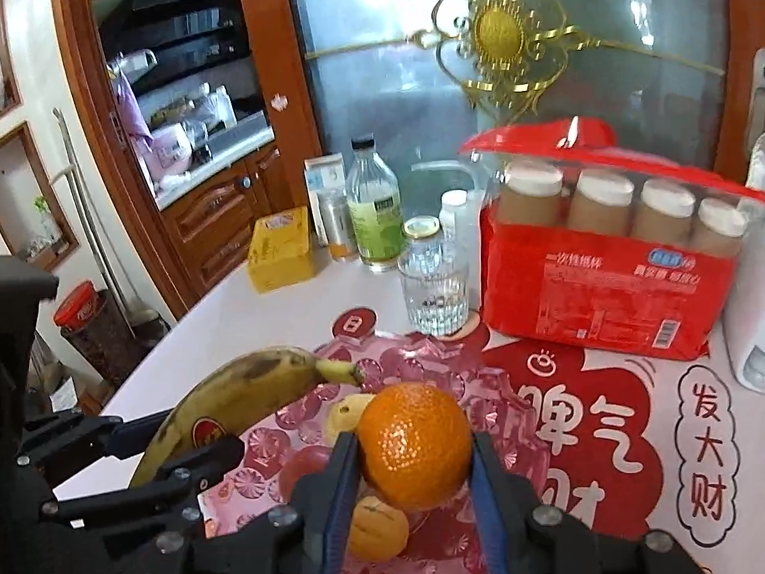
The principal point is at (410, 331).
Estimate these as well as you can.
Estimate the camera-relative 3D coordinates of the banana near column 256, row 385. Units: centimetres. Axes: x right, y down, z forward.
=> -7.8, 2.1, 17.8
